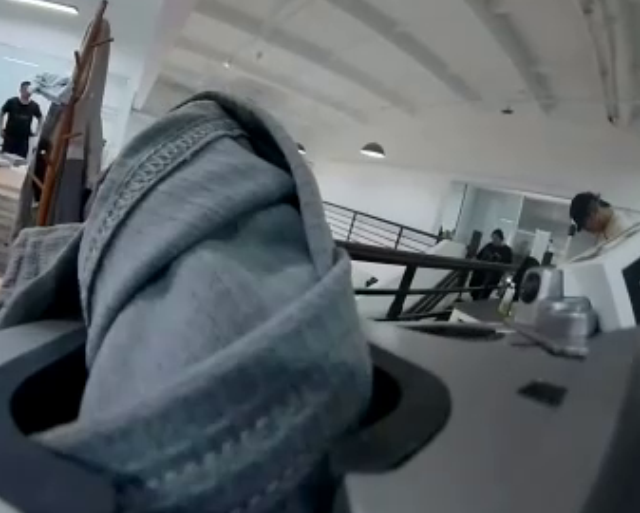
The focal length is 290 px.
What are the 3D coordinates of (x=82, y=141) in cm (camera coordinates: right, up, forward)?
(-84.8, 39.1, 74.0)

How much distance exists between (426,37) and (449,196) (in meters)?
3.62

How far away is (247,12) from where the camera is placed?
10.471ft

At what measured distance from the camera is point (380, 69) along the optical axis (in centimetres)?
469.1

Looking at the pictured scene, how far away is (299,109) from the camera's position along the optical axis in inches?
250.53

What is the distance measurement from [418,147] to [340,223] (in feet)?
8.67

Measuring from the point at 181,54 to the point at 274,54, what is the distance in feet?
6.51

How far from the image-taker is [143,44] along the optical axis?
3383 millimetres

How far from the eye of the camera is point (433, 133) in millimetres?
6256

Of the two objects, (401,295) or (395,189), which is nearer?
(401,295)

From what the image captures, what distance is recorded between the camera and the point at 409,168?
6.88 m

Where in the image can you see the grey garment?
(196, 320)

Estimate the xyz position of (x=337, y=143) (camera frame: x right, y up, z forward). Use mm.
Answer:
(555, 2829, 7234)

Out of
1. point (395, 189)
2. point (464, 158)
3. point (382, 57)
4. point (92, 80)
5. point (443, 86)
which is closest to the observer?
point (92, 80)

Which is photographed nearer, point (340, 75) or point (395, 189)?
point (340, 75)

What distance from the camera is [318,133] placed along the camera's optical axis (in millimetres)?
7405

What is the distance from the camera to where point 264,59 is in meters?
4.63

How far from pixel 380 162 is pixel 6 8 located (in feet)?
27.94
